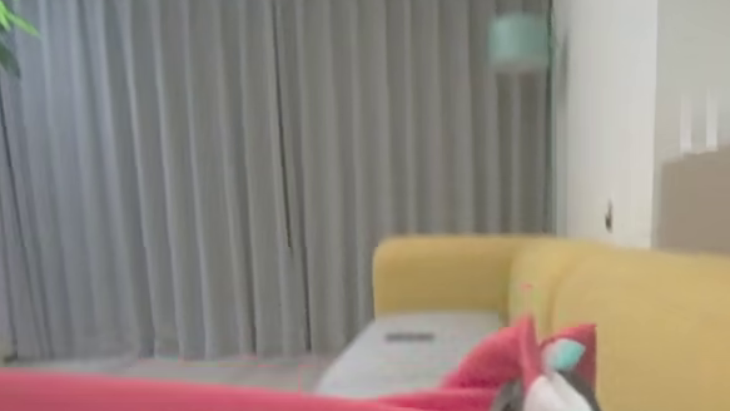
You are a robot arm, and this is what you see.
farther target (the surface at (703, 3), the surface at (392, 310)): The surface at (392, 310)
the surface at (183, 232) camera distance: 12.4 feet
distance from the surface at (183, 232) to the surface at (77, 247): 1.8 feet
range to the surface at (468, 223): 11.8 feet
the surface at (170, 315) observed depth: 12.4 feet
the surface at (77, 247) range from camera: 12.6 feet
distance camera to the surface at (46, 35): 12.8 feet
